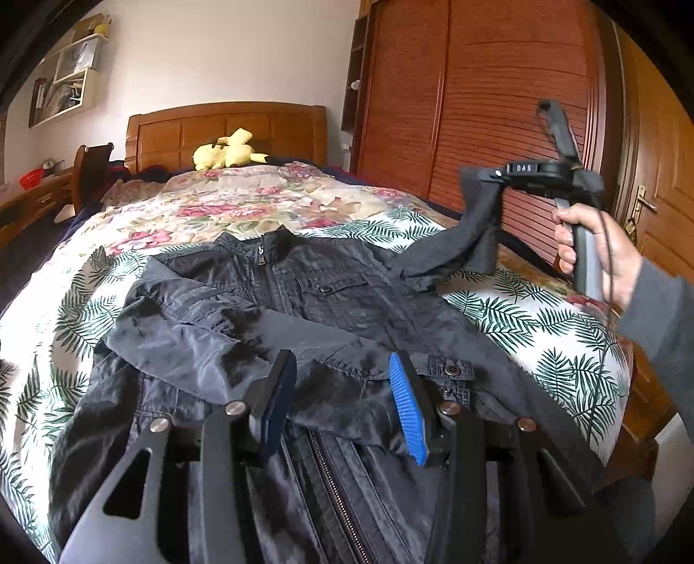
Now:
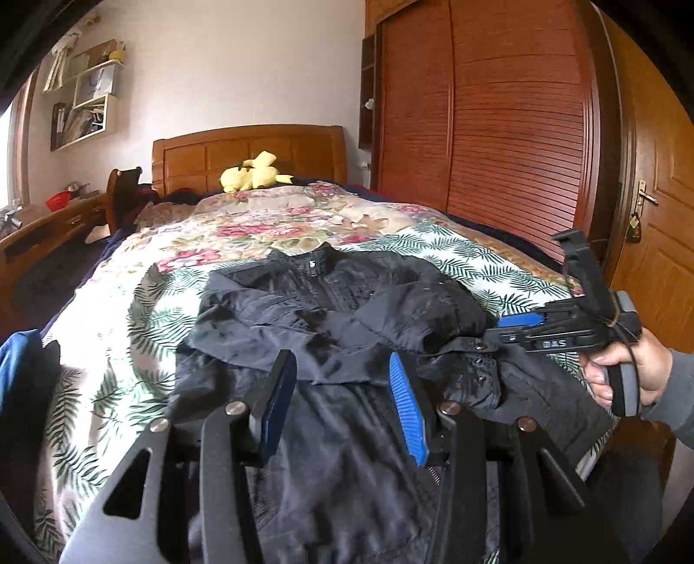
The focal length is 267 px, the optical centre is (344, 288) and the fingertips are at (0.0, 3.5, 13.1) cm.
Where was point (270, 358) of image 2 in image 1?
[187, 368]
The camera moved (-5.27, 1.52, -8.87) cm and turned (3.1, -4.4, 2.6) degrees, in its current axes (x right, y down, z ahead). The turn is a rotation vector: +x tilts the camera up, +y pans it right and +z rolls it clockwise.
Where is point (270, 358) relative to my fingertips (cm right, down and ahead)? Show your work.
In image 1: (187, 368)
Lens distortion: too large to triangulate
Estimated depth ≈ 33.7 cm
Right of the camera ≈ -9.8 cm
Down from the camera ≈ 9.3 cm
From the fingertips = (right, down, depth) - fingertips = (-9.8, 9.3, 33.7) - (0.0, 3.5, 13.1) = (-9.8, 5.8, 20.6) cm
If I closed now, would that point be between the fingertips? no
